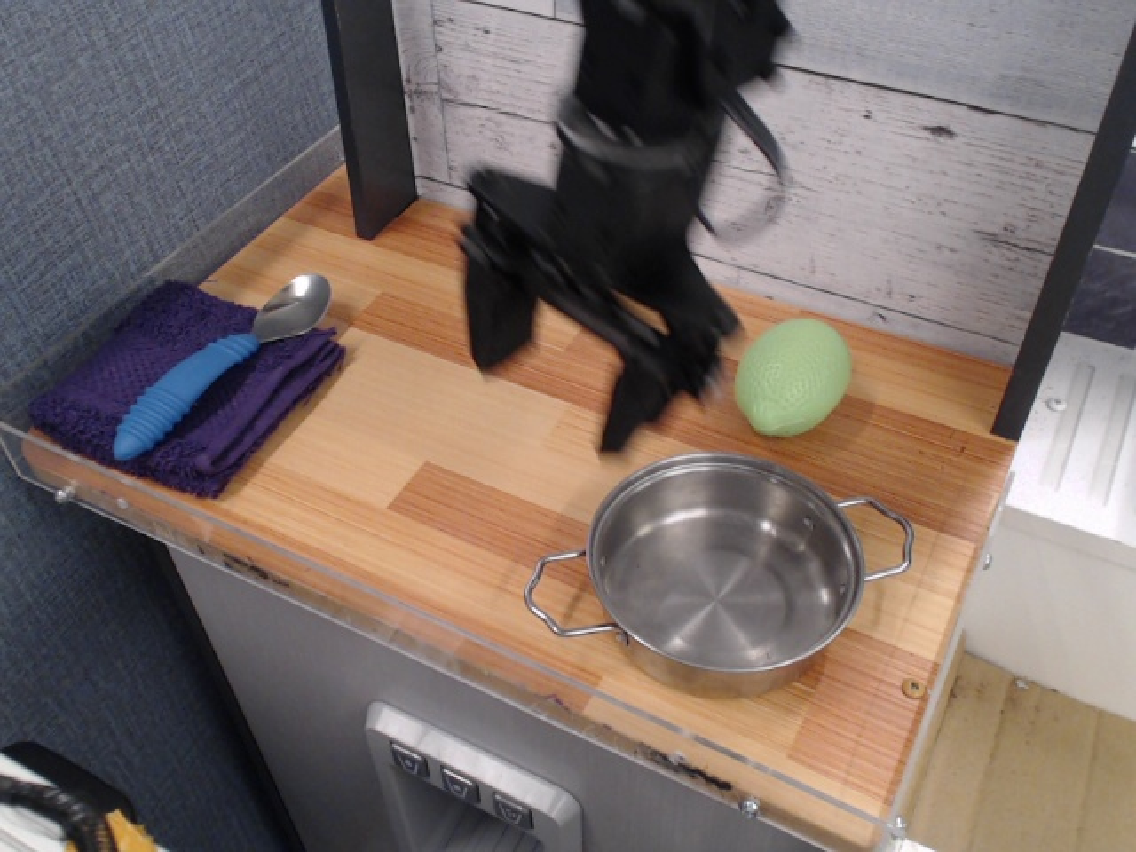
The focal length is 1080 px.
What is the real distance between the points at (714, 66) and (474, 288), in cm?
11.7
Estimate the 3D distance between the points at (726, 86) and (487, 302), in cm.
11.1
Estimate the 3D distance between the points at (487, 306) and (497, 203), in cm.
3.6
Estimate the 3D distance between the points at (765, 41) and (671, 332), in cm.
8.7
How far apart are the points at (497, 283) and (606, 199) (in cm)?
5.9
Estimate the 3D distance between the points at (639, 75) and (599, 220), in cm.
4.7
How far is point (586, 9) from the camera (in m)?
0.28
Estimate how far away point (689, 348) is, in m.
0.33
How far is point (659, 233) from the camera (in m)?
0.33
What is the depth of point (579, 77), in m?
0.29
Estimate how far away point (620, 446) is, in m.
0.35
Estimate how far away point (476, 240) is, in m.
0.35
